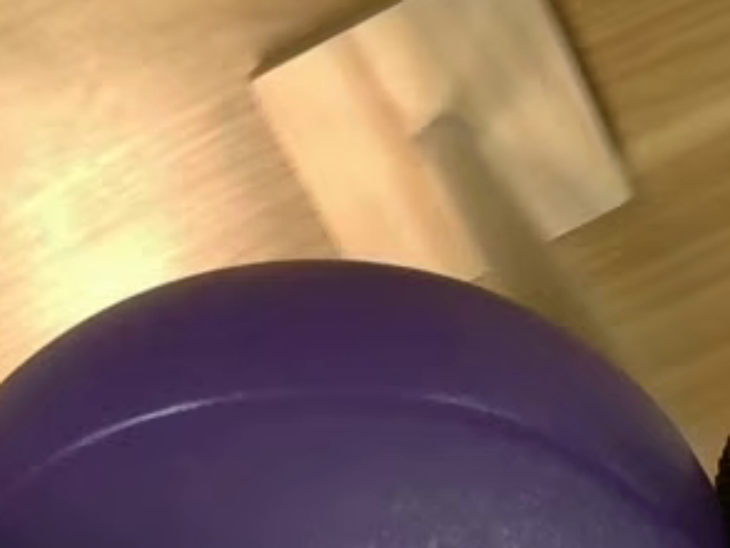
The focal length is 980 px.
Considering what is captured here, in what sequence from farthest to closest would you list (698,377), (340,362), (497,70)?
(698,377)
(497,70)
(340,362)

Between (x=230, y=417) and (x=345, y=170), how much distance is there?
8.41 inches

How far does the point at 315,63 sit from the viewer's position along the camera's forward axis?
268 mm

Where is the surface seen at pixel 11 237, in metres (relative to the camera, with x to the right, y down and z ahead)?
(-0.111, -0.011, 0.300)

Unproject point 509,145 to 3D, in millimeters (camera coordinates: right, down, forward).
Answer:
(41, -37, 282)

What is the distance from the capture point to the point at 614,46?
0.292 m

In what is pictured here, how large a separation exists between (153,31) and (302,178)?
62mm

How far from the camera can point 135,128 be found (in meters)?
0.290

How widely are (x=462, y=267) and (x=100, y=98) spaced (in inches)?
4.70

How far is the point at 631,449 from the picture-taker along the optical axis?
7.8 centimetres

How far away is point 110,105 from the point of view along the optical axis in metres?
0.286

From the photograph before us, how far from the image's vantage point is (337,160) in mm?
279

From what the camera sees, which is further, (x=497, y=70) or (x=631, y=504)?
(x=497, y=70)

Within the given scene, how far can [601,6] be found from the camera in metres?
0.287

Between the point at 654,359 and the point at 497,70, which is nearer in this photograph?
the point at 497,70

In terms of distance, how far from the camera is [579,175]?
287 millimetres

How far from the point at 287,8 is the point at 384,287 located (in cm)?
21.6

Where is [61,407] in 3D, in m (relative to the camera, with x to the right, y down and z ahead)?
(-0.023, 0.010, 0.074)

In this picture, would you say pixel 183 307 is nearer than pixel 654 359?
Yes

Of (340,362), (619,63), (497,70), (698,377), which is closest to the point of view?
(340,362)

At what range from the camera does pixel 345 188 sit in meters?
0.283

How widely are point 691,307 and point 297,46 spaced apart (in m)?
0.155

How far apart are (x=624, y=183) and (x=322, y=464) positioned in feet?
0.767
